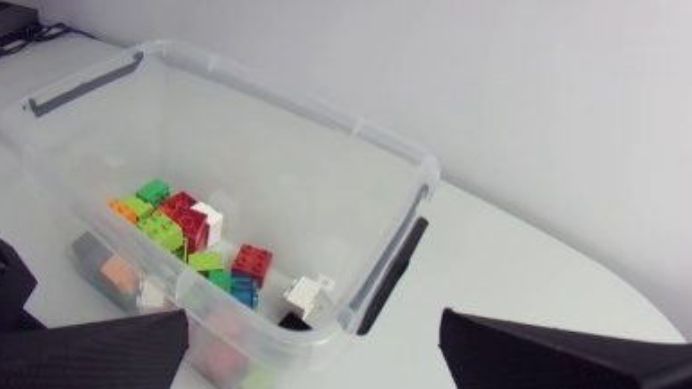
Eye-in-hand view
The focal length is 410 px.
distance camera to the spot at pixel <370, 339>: 14.3in
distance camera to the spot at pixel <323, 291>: 14.9in
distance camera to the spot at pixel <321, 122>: 12.1in
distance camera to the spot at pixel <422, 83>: 21.5in
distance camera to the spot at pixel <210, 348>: 9.5in
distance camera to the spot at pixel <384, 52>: 21.3in
